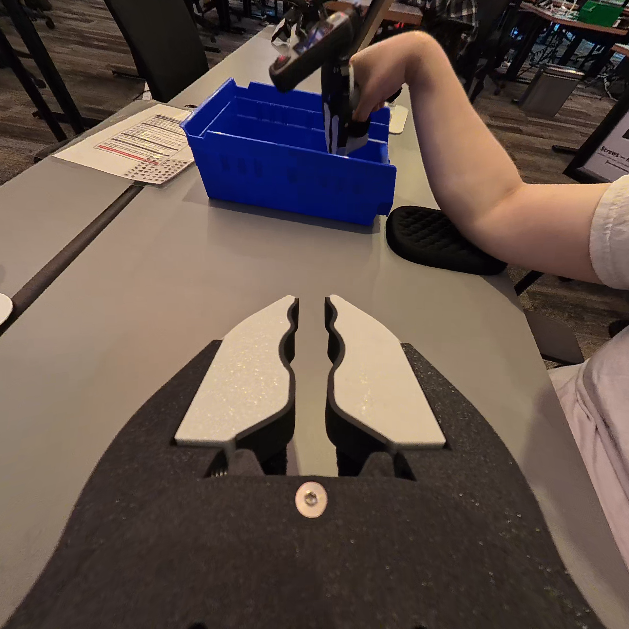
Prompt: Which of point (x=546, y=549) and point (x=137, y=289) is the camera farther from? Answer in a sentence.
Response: Of point (x=546, y=549) and point (x=137, y=289), the one with the larger depth is point (x=137, y=289).

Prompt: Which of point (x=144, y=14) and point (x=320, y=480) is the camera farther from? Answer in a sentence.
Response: Of point (x=144, y=14) and point (x=320, y=480), the one with the larger depth is point (x=144, y=14).

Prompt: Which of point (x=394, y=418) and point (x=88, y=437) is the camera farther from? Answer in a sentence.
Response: Of point (x=394, y=418) and point (x=88, y=437), the one with the larger depth is point (x=88, y=437).

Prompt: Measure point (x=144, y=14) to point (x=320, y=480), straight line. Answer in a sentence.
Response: Going straight from point (x=144, y=14) to point (x=320, y=480) covers 1.315 meters.

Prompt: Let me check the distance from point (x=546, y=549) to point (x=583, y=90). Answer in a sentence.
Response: In the real scene, point (x=546, y=549) and point (x=583, y=90) are separated by 6.606 meters, point to point.

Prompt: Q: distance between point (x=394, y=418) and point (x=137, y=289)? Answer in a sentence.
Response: Point (x=137, y=289) lies at a distance from point (x=394, y=418) of about 0.333 meters.

